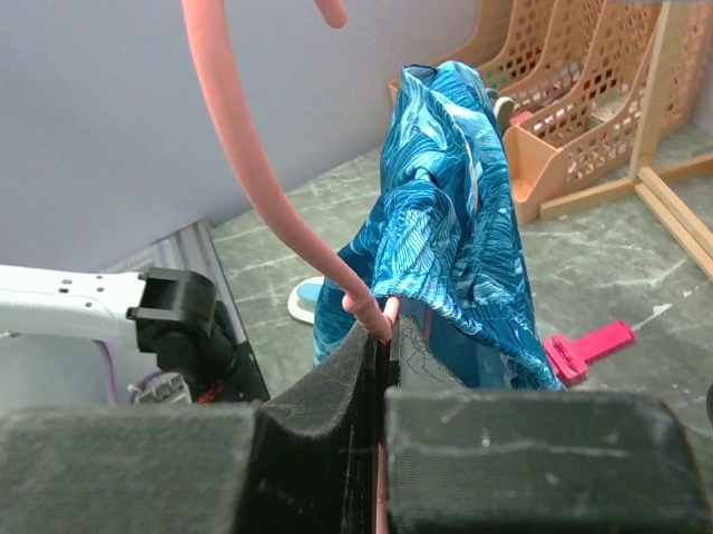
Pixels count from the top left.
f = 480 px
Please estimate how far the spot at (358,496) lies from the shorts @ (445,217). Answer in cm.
About 12.8 centimeters.
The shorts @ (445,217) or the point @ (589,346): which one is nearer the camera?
The shorts.
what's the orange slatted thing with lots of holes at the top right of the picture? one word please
basket
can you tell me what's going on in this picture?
a gripper is holding a pink hanger with a blue patterned piece of clothing on it, above a grey marbled surface with orange baskets, a wooden frame and a bright pink object nearby.
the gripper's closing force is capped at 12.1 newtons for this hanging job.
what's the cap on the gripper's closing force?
the closing force is capped at 12.1 newtons.
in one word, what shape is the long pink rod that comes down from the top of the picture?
curved
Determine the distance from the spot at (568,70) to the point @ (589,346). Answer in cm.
About 46.8 centimeters.
